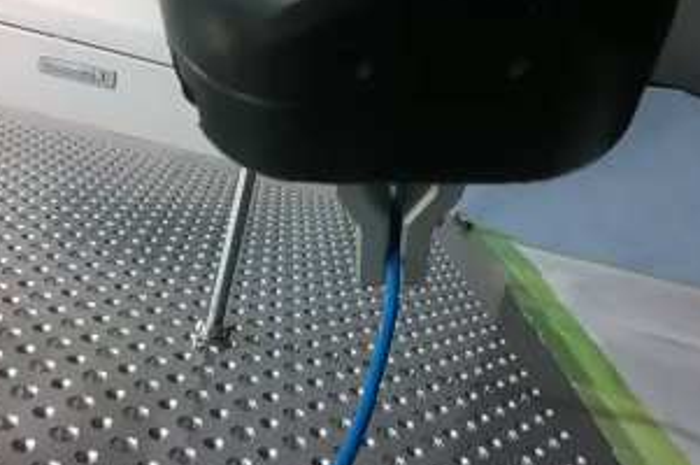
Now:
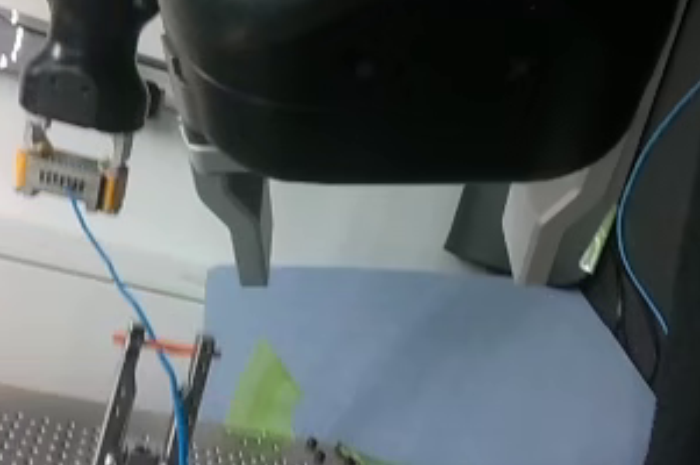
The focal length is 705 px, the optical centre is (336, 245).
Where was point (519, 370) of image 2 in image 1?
[654, 175]
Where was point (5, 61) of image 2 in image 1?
out of view
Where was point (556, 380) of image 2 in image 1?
[694, 185]
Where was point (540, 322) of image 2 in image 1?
[684, 131]
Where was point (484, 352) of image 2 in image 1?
[618, 157]
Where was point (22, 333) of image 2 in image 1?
[174, 134]
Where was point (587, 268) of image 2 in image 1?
out of view
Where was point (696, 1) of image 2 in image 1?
out of view
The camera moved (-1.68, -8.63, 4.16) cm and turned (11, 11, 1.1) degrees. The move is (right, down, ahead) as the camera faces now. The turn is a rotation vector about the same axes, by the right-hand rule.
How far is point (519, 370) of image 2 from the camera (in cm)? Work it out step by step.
In image 1: (654, 175)
Lens distortion: small
With the camera's turn undone = (654, 175) rotated by (-11, -11, -1.1) degrees = (502, 307)
Disparity in y = 307 − 370 = -63 px
Pixels from centre = 307 − 245 = 62 px
Depth = (focal length × move down − pixels from centre × move ahead) / disparity = (705 × (-8.63) − 62 × 4.16) / (-63) = (-6084.15 − 257.92) / (-63) = -6342.07 / (-63) = 100.7 cm
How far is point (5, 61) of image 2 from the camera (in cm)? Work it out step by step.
In image 1: out of view, so can't triangulate
Estimated depth ≈ 120.9 cm
